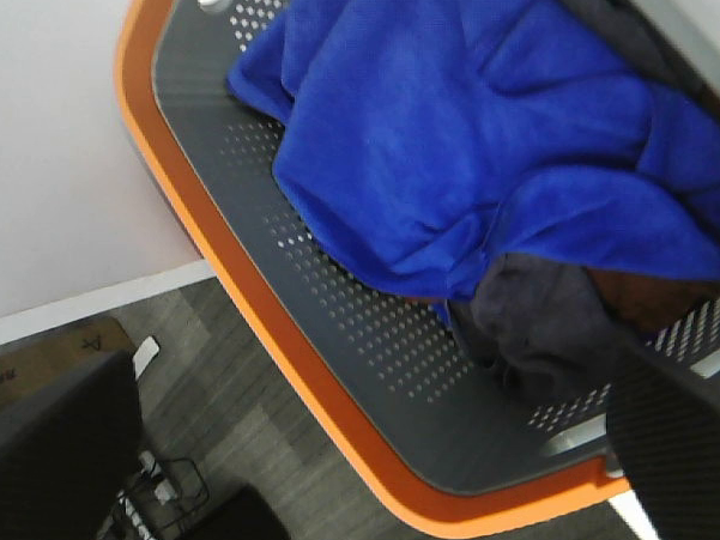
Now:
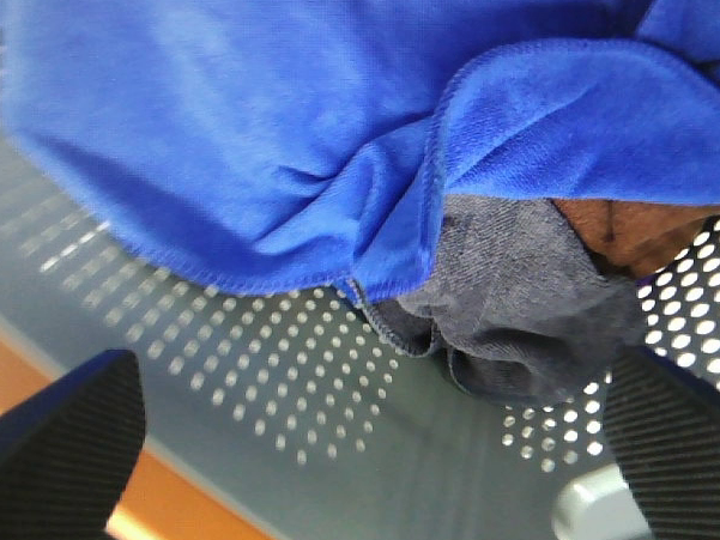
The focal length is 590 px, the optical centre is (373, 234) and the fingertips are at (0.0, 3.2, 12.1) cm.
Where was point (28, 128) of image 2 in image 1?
[285, 174]
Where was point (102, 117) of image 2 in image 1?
[323, 176]
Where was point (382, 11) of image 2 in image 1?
[492, 141]
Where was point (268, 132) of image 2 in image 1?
[413, 199]
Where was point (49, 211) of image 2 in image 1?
[287, 219]
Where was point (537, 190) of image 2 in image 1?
[574, 258]
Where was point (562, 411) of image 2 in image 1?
[570, 405]
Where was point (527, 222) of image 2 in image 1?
[566, 277]
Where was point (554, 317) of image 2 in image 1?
[576, 346]
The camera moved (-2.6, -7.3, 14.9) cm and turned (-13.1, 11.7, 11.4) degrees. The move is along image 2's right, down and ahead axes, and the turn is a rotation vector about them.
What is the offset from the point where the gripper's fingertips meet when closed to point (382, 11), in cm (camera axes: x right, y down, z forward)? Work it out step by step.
In image 1: (492, 141)
Lens distortion: small
Corrected for the turn = (492, 141) rotated by (13.1, -11.7, -11.4) degrees = (338, -13)
Parallax in x = 338 - 382 = -44 px
Pixels from centre = 338 - 373 = -35 px
Depth = (focal length * move right - pixels from centre * move ahead) / parallax = (590 * (-2.6) - (-35) * 14.9) / (-44) = (-1534 - (-521.5)) / (-44) = -1012.5 / (-44) = 23.0 cm
Right of the camera = (x - centre x) * depth / focal length = (382 - 373) * 23.0 / 590 = 0.4 cm
Down from the camera = (y - centre y) * depth / focal length = (11 - 234) * 23.0 / 590 = -8.7 cm
From the fingertips = (right, down, depth) - fingertips = (0.4, -8.7, 23.0) - (0.0, 3.2, 12.1) = (0.4, -11.9, 10.9) cm
Would the fingertips close on that exact spot? no
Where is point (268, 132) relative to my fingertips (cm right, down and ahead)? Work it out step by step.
In image 1: (413, 199)
Lens distortion: small
Corrected for the turn = (413, 199) rotated by (13.1, -11.7, -11.4) degrees = (269, 63)
Parallax in y = 63 - 132 = -69 px
Pixels from centre = 63 - 234 = -171 px
Depth = (focal length * move down - pixels from centre * move ahead) / parallax = (590 * (-7.3) - (-171) * 14.9) / (-69) = (-4307 - (-2547.9)) / (-69) = -1759.1 / (-69) = 25.5 cm
Right of the camera = (x - centre x) * depth / focal length = (268 - 373) * 25.5 / 590 = -4.5 cm
Down from the camera = (y - centre y) * depth / focal length = (132 - 234) * 25.5 / 590 = -4.4 cm
From the fingertips = (right, down, depth) - fingertips = (-4.5, -4.4, 25.5) - (0.0, 3.2, 12.1) = (-4.5, -7.6, 13.4) cm
Would the fingertips close on that exact spot? no
